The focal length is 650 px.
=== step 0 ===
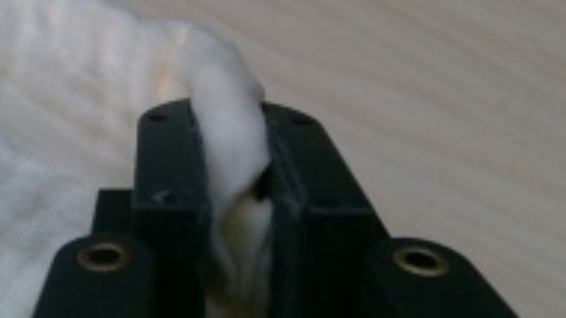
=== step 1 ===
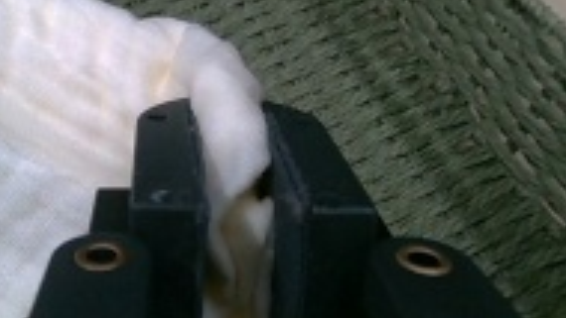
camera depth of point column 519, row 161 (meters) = 0.281
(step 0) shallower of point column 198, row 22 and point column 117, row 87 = point column 117, row 87
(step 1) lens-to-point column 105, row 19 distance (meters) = 0.103
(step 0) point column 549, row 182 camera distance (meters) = 0.242
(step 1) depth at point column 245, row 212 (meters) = 0.090
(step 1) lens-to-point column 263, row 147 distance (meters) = 0.094
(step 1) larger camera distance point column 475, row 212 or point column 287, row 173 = point column 475, row 212
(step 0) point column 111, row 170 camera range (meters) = 0.096
